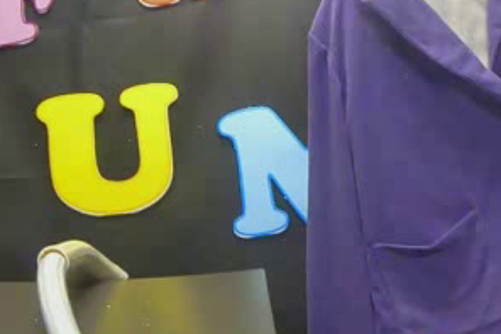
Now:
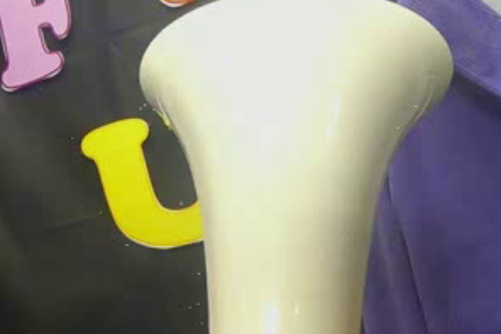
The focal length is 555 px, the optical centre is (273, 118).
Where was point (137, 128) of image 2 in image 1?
[94, 102]
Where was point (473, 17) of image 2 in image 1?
[418, 8]
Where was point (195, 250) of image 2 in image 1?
[125, 218]
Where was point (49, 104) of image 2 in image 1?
[14, 68]
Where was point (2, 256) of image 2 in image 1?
out of view
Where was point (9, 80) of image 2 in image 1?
out of view
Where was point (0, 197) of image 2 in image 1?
out of view
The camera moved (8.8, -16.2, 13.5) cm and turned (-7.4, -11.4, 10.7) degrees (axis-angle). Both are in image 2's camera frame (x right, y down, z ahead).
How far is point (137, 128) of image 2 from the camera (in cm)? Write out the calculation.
In image 1: (94, 102)
Lens distortion: too large to triangulate
Depth ≈ 105.9 cm
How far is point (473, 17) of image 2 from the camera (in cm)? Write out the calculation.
In image 1: (418, 8)
Lens distortion: too large to triangulate
Depth ≈ 37.6 cm
